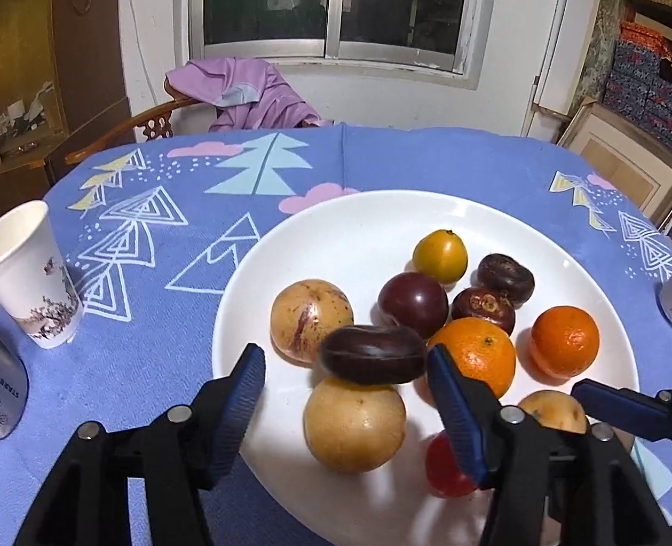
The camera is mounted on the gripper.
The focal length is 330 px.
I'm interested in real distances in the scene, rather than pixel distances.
Between the spot at pixel (84,198) and the spot at pixel (250,368), the distance is 343 millimetres.
Checking the spot at pixel (103,72) against the spot at pixel (458,218), the farther from the camera turns out to be the spot at pixel (103,72).
Between the spot at pixel (250,368) and the spot at pixel (180,302), the greater distance from the camera belongs to the spot at pixel (180,302).
The camera's distance to the spot at pixel (383,88) is greater than its distance to the spot at pixel (350,370) by 968 millimetres.
The real-world distance between the spot at pixel (458,218) and the spot at pixel (383,88) is approximately 1072 millimetres.
In the real scene, the spot at pixel (180,302) and the spot at pixel (350,370) are separated by 138 millimetres, point to point.
The estimated depth of the spot at pixel (84,198) from the camera is 291 millimetres.
